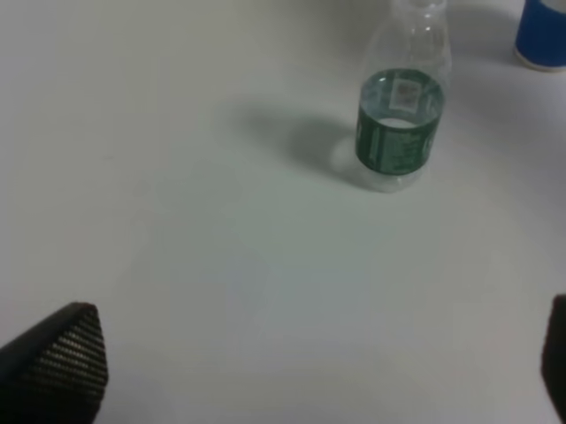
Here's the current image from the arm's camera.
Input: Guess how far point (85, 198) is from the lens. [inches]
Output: About 16.5 inches.
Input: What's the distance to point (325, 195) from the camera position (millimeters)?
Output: About 417 millimeters.
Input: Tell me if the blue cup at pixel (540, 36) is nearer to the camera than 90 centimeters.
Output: Yes.
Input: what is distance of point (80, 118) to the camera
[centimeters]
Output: About 47.2 centimeters.
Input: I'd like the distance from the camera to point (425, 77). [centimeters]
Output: About 34.2 centimeters.
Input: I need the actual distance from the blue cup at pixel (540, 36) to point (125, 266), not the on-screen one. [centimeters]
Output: About 39.1 centimeters.
